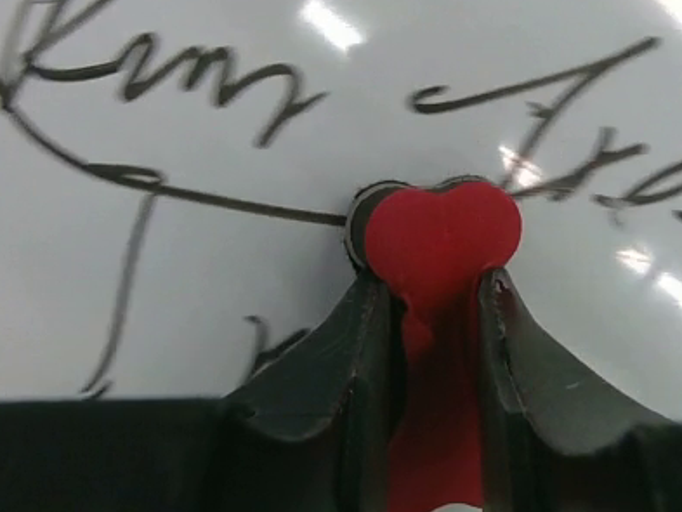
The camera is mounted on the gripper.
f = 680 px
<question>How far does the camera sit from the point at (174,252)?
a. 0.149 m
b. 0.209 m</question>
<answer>a.</answer>
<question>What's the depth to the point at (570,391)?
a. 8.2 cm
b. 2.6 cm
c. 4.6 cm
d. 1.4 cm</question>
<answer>a.</answer>
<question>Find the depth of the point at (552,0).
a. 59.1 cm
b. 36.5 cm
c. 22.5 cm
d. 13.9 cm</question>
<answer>d.</answer>
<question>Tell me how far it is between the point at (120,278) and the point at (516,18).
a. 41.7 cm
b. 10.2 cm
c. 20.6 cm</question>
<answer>b.</answer>
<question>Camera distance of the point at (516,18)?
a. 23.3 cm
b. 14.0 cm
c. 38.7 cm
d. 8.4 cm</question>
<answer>b.</answer>
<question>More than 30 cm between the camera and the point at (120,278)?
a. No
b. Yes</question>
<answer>a.</answer>
